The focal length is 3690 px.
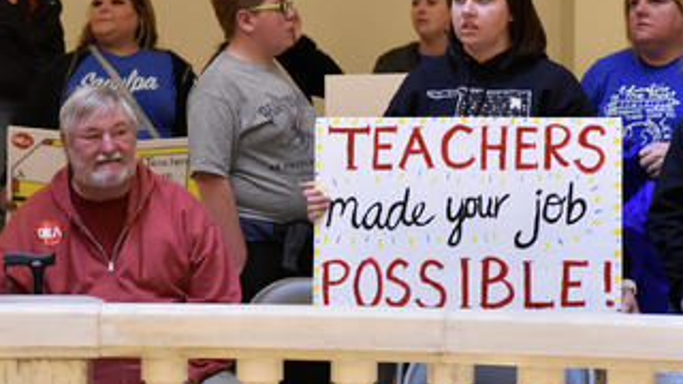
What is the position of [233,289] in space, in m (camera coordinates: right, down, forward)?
(-0.30, 0.27, 10.13)

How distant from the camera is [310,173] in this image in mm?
12079

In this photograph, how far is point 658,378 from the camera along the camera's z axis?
10.1m

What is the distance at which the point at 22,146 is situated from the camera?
13.6 m

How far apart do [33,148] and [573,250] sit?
455 centimetres

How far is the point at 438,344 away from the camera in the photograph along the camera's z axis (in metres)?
8.19

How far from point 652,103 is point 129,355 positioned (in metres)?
3.35

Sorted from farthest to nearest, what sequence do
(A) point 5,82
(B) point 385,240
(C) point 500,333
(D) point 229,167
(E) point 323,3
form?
(E) point 323,3 → (A) point 5,82 → (D) point 229,167 → (B) point 385,240 → (C) point 500,333

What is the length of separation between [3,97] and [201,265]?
6.14m

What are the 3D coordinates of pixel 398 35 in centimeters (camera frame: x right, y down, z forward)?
(30, -83, 1945)

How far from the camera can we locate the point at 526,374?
8.18 meters

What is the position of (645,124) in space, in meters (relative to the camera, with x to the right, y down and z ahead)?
(0.93, -0.20, 11.20)

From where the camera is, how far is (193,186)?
1389cm

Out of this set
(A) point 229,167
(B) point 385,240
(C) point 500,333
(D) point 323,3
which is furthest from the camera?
(D) point 323,3

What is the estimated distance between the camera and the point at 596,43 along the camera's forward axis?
1853 centimetres

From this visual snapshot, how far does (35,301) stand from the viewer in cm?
840

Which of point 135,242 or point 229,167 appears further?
point 229,167

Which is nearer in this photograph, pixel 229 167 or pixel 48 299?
pixel 48 299

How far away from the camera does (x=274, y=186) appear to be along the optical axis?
11890mm

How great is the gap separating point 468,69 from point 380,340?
230cm

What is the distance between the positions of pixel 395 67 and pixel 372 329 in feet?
26.6

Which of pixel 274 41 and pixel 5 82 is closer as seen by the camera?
pixel 274 41

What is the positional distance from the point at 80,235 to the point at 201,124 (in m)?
1.72
